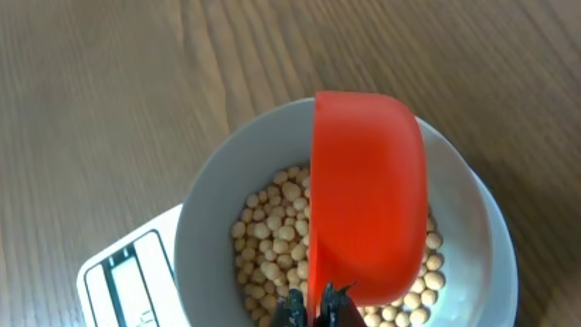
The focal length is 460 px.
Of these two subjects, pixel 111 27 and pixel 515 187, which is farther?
pixel 111 27

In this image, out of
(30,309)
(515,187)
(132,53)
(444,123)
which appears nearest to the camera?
(515,187)

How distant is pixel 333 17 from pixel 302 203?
155 millimetres

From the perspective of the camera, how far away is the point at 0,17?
392 millimetres

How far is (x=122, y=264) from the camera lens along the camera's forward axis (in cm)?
26.1

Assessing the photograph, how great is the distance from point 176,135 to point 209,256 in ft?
0.416

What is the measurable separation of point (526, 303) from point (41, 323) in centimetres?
27.5

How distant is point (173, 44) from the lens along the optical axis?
1.097 feet

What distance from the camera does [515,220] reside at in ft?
0.769

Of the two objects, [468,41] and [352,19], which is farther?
[352,19]

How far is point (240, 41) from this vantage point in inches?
12.62

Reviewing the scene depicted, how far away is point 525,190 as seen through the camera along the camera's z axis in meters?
0.238

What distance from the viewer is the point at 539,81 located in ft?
0.847

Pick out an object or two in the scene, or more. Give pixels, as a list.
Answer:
- red scoop [370, 196]

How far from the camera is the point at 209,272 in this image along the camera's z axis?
0.198 metres

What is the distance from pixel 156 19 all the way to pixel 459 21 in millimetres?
216

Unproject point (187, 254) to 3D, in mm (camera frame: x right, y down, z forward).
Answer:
(-42, 37, 187)

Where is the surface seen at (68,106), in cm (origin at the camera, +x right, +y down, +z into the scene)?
(-16.1, -4.1, 33.7)
